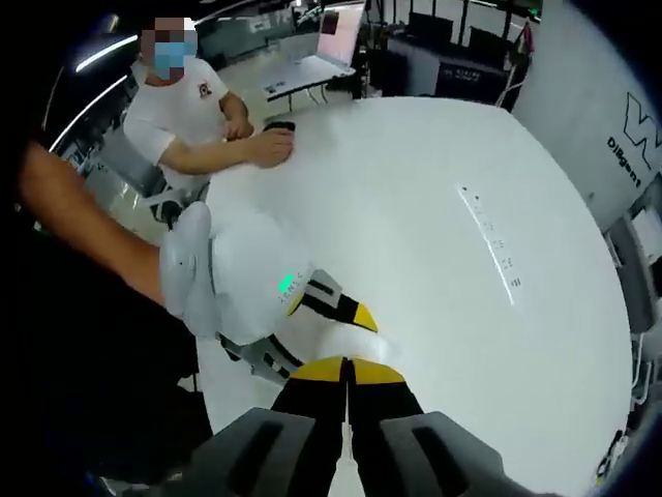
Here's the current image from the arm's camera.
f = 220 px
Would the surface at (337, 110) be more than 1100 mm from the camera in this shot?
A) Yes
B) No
B)
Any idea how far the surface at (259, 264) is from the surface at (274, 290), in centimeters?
1.3 cm
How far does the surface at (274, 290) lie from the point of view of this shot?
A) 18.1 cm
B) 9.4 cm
B)
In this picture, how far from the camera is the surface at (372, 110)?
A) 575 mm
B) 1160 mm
A)
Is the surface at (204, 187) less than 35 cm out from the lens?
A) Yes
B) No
B)
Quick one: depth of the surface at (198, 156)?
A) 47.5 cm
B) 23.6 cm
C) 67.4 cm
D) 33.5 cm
A)
